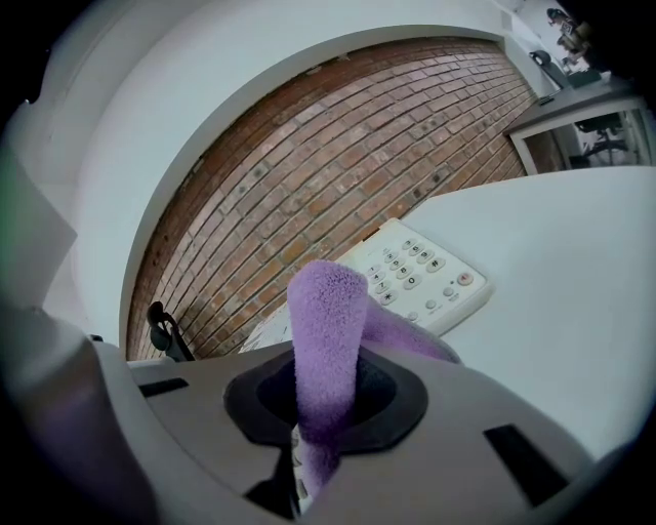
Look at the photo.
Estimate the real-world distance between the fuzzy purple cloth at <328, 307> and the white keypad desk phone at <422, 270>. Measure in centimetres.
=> 12.4 centimetres
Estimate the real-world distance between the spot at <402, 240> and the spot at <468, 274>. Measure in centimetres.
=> 10.4 centimetres
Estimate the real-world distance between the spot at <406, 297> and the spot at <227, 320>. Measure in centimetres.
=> 74.2 centimetres
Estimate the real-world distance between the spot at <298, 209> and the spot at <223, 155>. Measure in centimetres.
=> 38.8 centimetres
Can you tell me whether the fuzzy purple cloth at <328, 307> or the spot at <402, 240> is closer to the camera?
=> The fuzzy purple cloth at <328, 307>
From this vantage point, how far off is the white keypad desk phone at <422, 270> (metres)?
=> 0.146 metres
